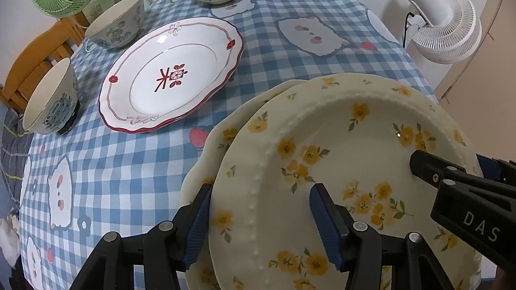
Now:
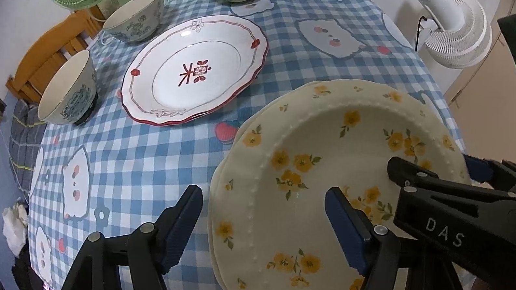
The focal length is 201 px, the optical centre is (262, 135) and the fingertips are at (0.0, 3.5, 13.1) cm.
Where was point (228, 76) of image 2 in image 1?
[203, 79]
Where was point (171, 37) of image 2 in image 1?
[149, 42]
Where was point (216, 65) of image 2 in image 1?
[192, 69]
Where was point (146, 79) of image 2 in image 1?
[124, 86]
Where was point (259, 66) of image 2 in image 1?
[232, 67]
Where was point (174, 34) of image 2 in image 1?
[152, 39]
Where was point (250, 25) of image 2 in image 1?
[227, 26]
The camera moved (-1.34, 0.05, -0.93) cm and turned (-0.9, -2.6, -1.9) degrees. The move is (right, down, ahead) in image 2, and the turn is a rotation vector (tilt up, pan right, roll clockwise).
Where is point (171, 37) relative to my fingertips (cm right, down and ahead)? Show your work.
In image 1: (149, 42)
Lens distortion: too large to triangulate
Estimated depth ≈ 23.4 cm
Right of the camera ≈ -12.6 cm
Down from the camera ≈ -13.6 cm
From the fingertips = (right, down, depth) - fingertips = (-12.6, -13.6, 23.4) - (0.0, 3.5, 13.1) = (-12.6, -17.1, 10.3) cm
Would closing now pinch that exact spot? no
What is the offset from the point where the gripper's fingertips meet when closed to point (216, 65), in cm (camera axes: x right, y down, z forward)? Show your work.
In image 1: (192, 69)
Lens distortion: too large to triangulate
Estimated depth ≈ 22.1 cm
Right of the camera ≈ -5.4 cm
Down from the camera ≈ -8.2 cm
From the fingertips = (right, down, depth) - fingertips = (-5.4, -8.2, 22.1) - (0.0, 3.5, 13.1) = (-5.4, -11.7, 9.0) cm
Would closing now pinch that exact spot? no
